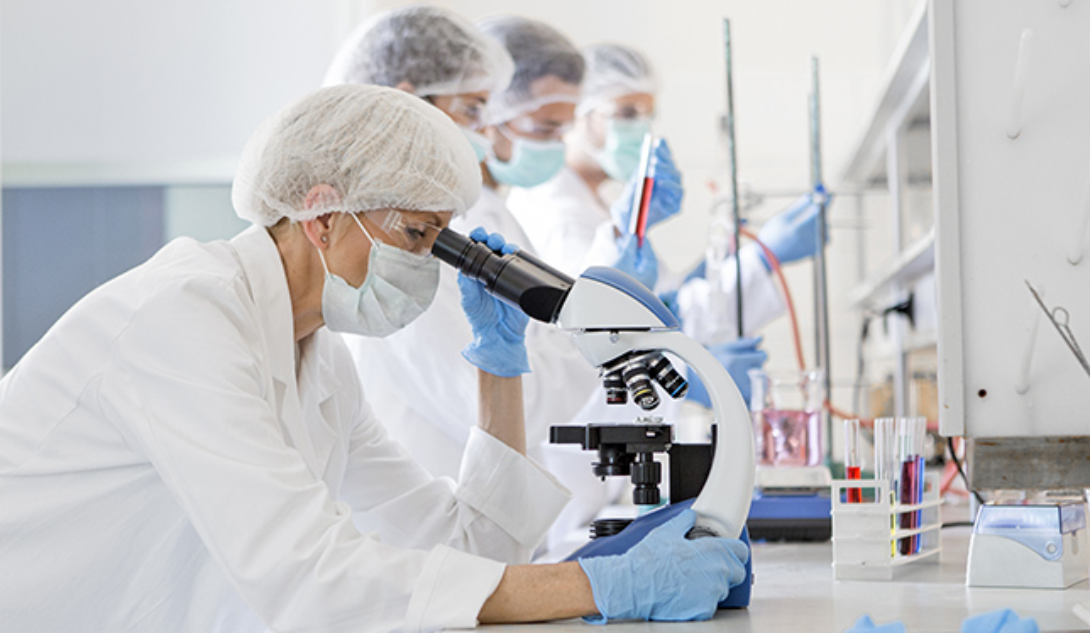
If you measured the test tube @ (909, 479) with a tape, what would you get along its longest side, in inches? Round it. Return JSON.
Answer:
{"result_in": 6}
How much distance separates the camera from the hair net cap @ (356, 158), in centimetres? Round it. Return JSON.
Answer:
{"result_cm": 173}
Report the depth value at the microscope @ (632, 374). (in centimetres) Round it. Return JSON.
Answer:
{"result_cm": 158}
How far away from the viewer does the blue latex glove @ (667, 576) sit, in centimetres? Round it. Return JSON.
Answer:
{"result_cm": 152}
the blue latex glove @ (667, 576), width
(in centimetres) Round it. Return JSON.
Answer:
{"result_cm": 8}
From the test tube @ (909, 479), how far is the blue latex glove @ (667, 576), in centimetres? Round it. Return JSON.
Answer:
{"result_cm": 40}
